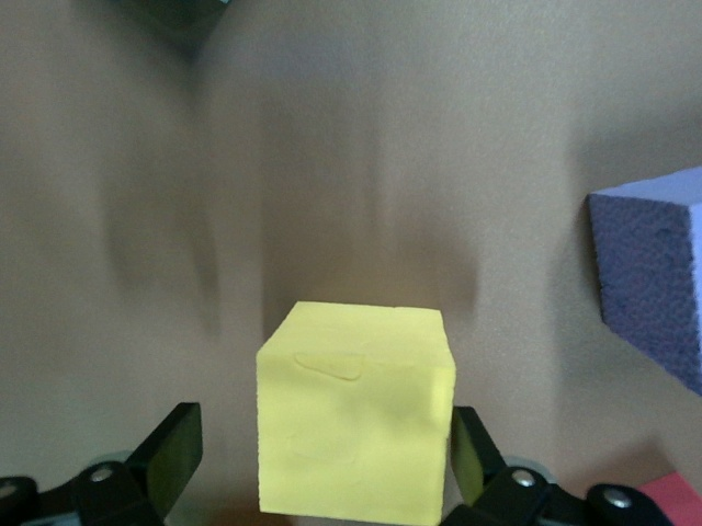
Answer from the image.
Which is horizontally closer to the right edge of the image, the purple block at pixel (659, 275) or the yellow block at pixel (358, 410)?
Answer:
the purple block
Suppose someone nudged the purple block at pixel (659, 275) farther from the gripper. In the camera's view, would it shift right or left?
Answer:
right
